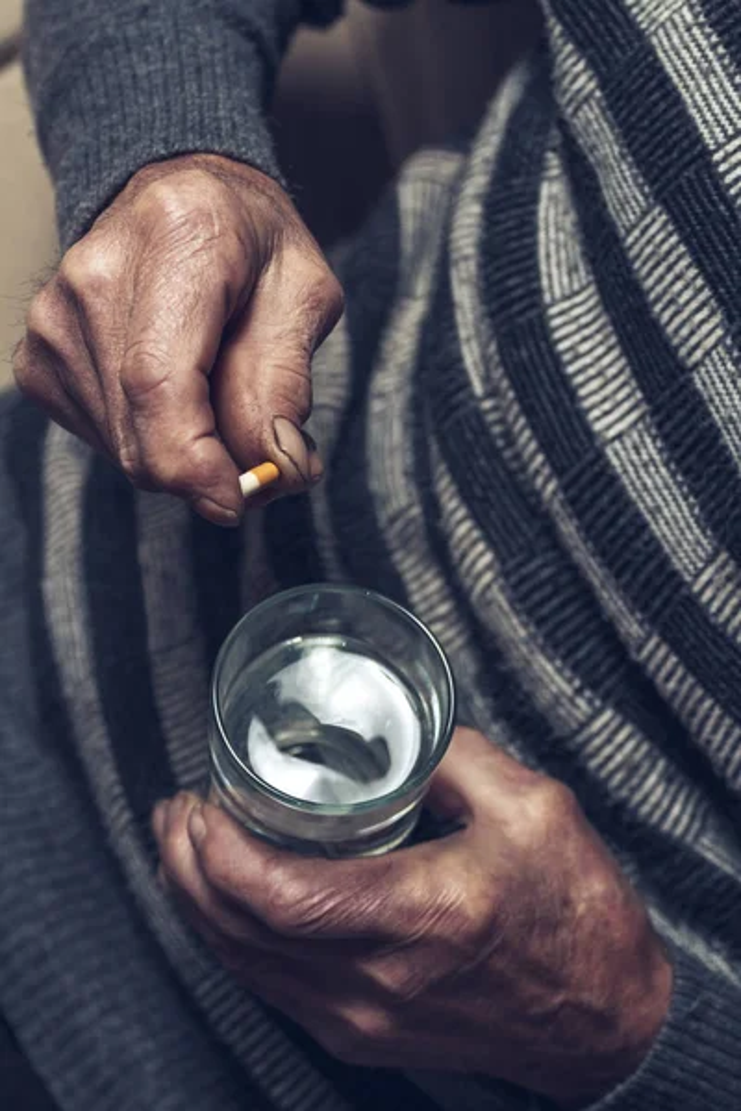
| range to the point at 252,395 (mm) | 568 |
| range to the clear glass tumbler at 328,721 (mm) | 599 |
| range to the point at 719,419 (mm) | 619 |
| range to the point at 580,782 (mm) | 676 |
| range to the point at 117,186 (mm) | 626 |
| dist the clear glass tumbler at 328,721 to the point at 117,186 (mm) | 188 |
